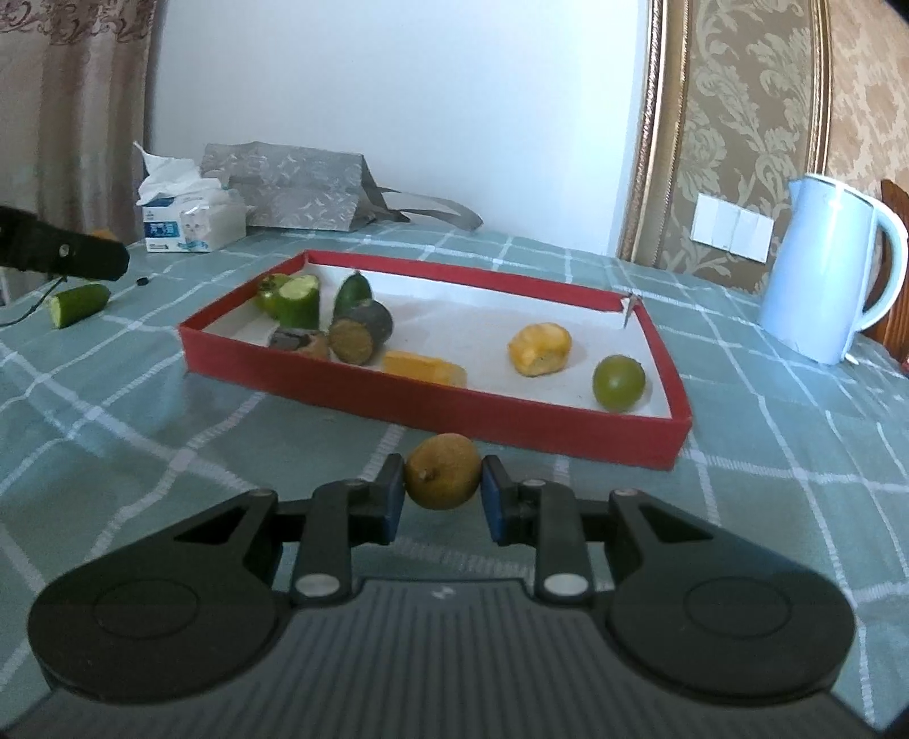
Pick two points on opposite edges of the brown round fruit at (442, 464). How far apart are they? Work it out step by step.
True size ~ 2.6 cm
Edges: (442, 434), (442, 509)
Apparent size = 509 - 434 = 75 px
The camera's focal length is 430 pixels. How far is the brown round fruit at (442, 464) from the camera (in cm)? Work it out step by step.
Depth = focal length * true size / apparent size = 430 * 2.6 / 75 = 14.9 cm
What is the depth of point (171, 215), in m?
0.46
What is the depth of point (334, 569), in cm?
6.1
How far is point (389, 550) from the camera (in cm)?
15.9
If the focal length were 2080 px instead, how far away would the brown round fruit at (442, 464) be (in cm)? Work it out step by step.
Depth = focal length * true size / apparent size = 2080 * 2.6 / 75 = 72.1 cm
